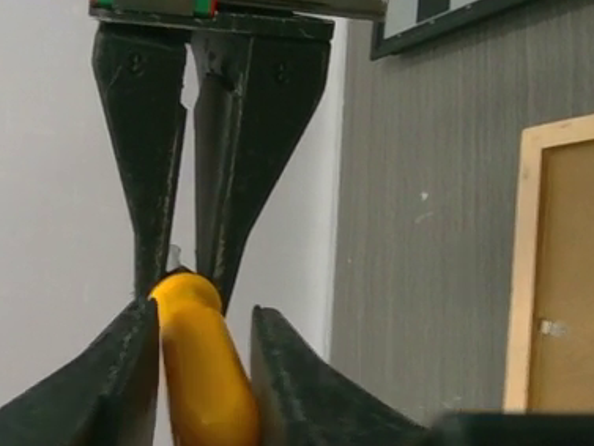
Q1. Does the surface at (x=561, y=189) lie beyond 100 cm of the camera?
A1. Nope.

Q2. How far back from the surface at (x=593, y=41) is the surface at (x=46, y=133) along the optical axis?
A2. Seen from the camera, the surface at (x=46, y=133) lies further off than the surface at (x=593, y=41) by about 7.6 cm.

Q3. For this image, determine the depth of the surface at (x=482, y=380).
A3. The distance between the lens and the surface at (x=482, y=380) is 46.4 cm.

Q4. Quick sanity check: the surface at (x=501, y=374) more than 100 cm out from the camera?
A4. Nope.

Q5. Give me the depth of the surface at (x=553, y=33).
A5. The image puts the surface at (x=553, y=33) at a depth of 46.6 cm.

